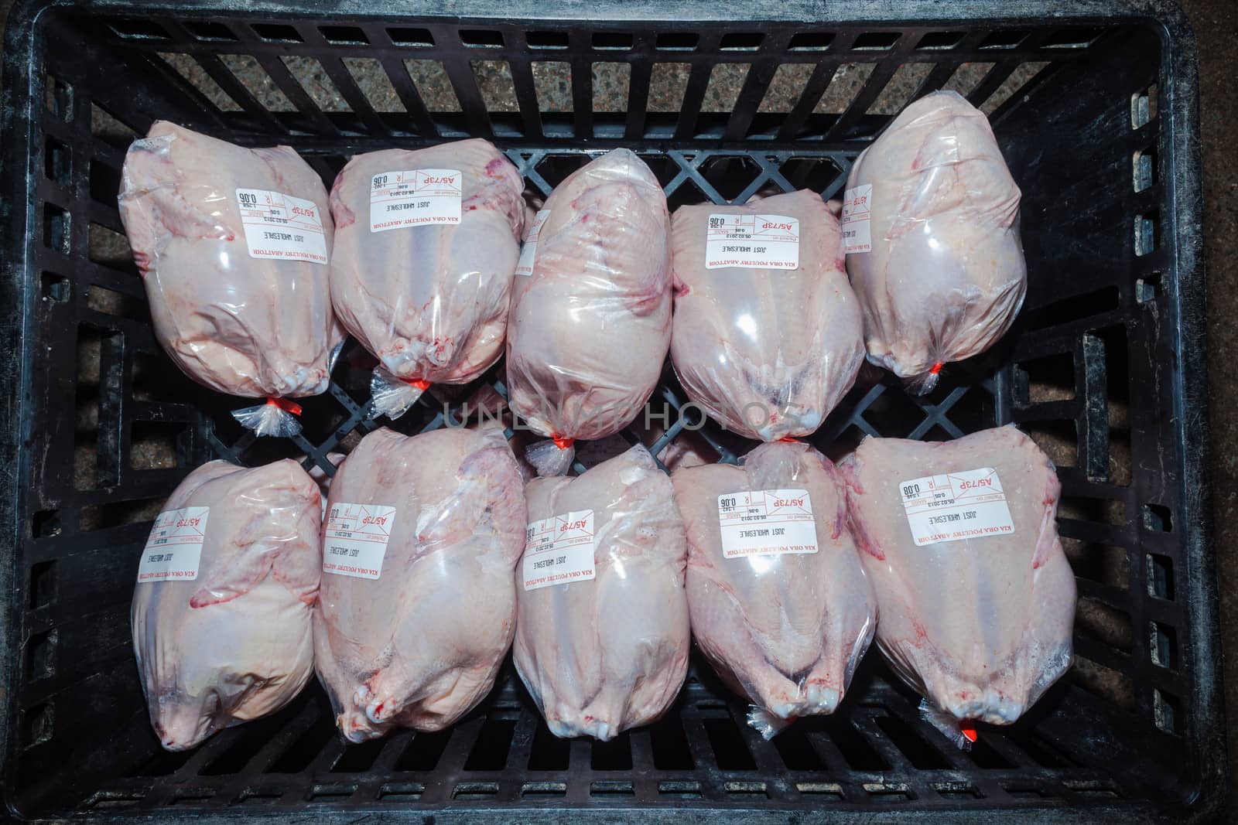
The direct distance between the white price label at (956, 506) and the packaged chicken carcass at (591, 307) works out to 27.5 centimeters.
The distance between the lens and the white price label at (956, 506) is 56.4 centimeters.
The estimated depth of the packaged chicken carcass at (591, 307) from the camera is 55.0 centimeters.
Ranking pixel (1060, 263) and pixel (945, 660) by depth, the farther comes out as pixel (1060, 263).
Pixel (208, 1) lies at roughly 53.1 centimeters from the camera.
